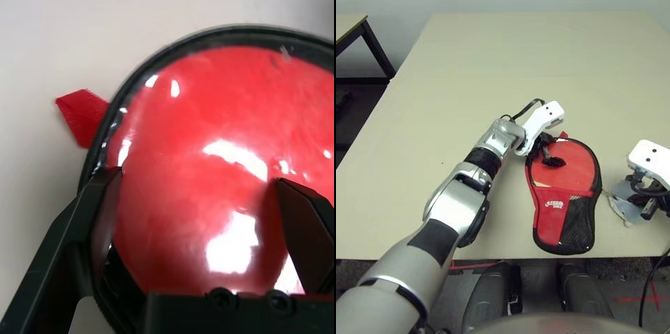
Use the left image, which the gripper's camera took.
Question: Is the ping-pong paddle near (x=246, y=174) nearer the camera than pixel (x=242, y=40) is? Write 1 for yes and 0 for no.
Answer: 1

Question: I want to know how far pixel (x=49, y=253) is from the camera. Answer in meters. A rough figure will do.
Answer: Its depth is about 0.07 meters.

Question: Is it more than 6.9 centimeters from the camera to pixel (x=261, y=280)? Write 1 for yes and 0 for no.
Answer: 1

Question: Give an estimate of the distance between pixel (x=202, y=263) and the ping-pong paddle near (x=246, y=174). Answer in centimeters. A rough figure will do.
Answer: About 5 centimeters apart.

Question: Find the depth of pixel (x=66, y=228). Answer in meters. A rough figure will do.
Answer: 0.08 meters from the camera.

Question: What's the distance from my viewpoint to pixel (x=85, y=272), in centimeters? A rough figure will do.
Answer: About 8 centimeters.

